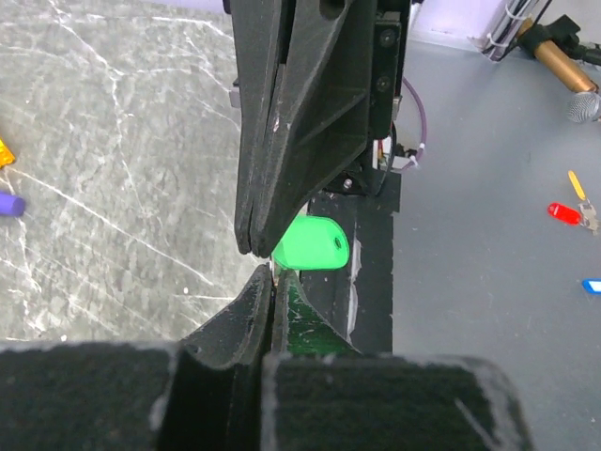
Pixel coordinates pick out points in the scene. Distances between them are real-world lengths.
Input: How far is point (191, 296) away from point (24, 223)? Reply in plain English.
Output: It's about 9.3 in.
Input: Determine whether point (318, 100) or point (33, 206) is closer to the camera. Reply in plain English.
Output: Point (318, 100) is closer.
Input: Could you estimate how far point (55, 26) is from the camera? Reply in plain English.
Output: 26.2 in from the camera.
Input: Let me check the distance from point (554, 377) to point (33, 206). Reply in plain English.
Output: I'd say 26.9 in.
